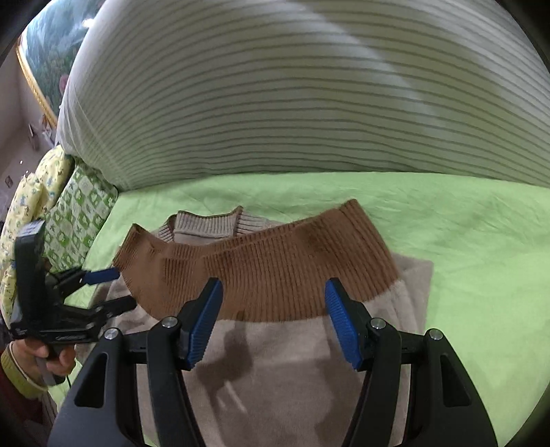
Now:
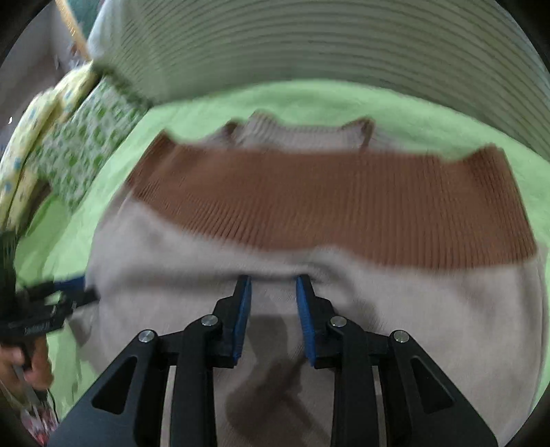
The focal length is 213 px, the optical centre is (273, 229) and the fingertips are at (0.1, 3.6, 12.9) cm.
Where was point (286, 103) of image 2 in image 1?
[200, 198]
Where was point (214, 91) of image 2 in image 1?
[159, 186]
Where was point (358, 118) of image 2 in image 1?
[235, 208]
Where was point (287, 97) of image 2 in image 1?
[200, 194]
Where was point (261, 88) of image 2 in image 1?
[185, 187]
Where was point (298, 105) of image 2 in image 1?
[208, 199]
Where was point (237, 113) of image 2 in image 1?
[175, 207]
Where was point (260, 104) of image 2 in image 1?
[187, 199]
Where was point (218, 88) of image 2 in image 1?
[161, 183]
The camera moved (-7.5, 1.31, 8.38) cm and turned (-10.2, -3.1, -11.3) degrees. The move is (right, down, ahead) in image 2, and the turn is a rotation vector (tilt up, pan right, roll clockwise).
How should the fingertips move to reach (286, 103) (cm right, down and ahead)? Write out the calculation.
Match in image 1: (200, 198)
Lens distortion: too large to triangulate
Depth ≈ 16.9 cm
Right of the camera ≈ 1.1 cm
Down from the camera ≈ -11.4 cm
From the fingertips = (right, down, depth) - fingertips = (1.1, -11.4, 16.9) - (0.1, 3.6, 12.9) = (1.0, -15.0, 4.0) cm
If I closed now, would that point be between the fingertips? no
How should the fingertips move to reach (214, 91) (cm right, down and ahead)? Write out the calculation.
Match in image 1: (159, 186)
Lens distortion: too large to triangulate
Depth ≈ 22.6 cm
Right of the camera ≈ -7.7 cm
Down from the camera ≈ -17.8 cm
From the fingertips = (right, down, depth) - fingertips = (-7.7, -17.8, 22.6) - (0.1, 3.6, 12.9) = (-7.8, -21.4, 9.7) cm
If I closed now, would that point be between the fingertips? no
